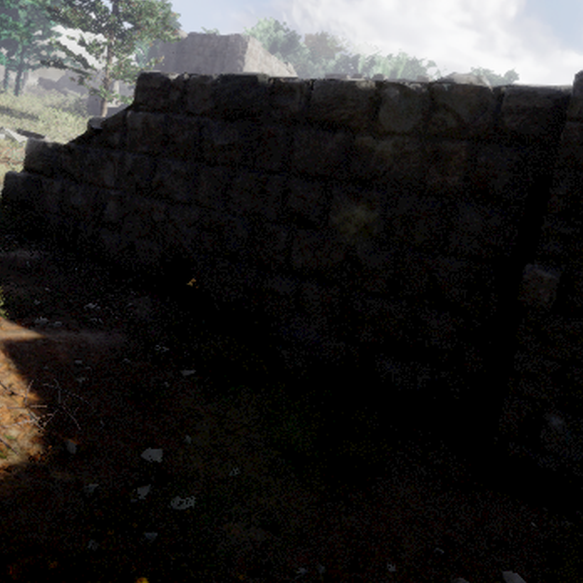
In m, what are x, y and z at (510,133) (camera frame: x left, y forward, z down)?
(-1.74, 4.09, -1.26)

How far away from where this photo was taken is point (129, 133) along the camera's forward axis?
6316 millimetres

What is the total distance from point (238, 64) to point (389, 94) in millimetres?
26604

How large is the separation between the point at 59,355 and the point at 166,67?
3041 cm

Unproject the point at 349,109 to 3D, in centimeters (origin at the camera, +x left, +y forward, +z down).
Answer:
(-54, 481, -167)

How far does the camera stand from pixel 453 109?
4329 millimetres

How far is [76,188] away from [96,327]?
2.76m

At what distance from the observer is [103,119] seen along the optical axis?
6.66 metres

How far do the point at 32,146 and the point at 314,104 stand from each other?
165 inches

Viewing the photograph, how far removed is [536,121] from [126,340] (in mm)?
3772

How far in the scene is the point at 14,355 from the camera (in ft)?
12.7

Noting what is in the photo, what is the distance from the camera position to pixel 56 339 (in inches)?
168

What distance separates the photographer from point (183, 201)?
5921 millimetres

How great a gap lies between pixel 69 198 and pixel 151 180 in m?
1.39

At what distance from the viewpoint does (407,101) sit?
4.54 m

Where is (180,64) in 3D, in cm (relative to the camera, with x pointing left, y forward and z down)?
(627, 3087, -1305)

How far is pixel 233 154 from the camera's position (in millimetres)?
5548

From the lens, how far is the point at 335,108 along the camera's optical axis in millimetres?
4885
